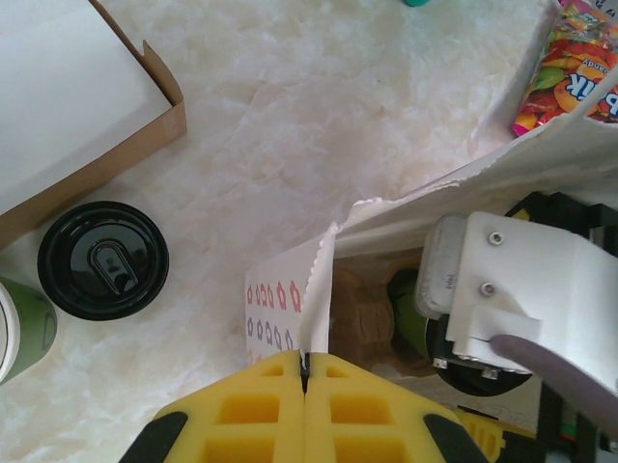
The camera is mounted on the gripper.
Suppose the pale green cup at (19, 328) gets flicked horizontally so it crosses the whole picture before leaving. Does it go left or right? right
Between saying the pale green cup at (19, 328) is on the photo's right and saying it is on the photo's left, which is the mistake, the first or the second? the first
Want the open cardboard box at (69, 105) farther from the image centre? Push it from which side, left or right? right
